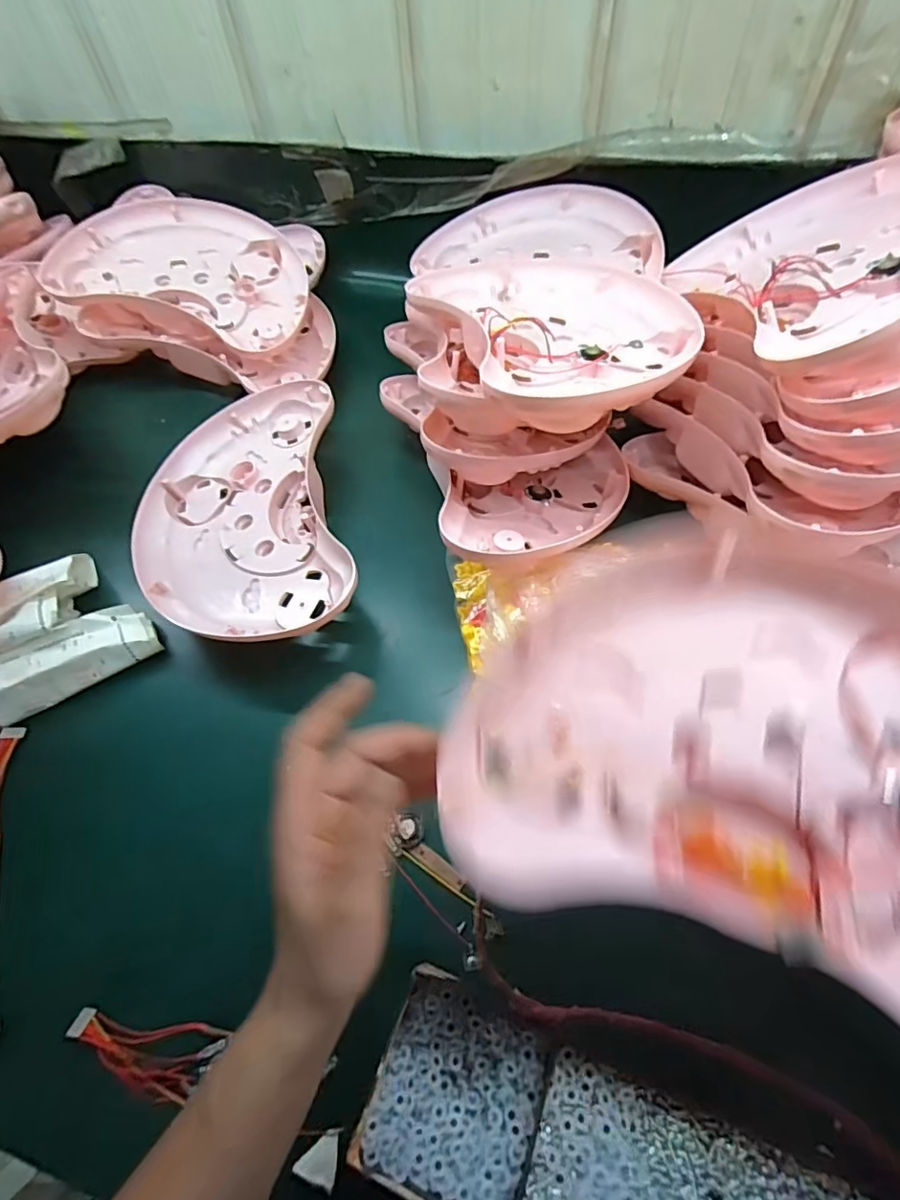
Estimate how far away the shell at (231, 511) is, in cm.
58.6
